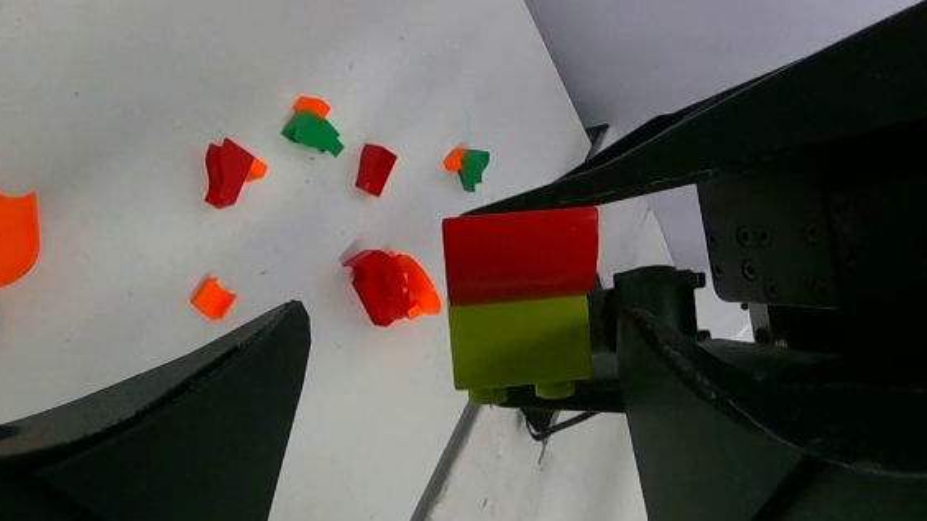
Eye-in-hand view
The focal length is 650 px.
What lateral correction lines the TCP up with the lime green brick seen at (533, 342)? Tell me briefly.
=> Roughly 1.7 cm right.
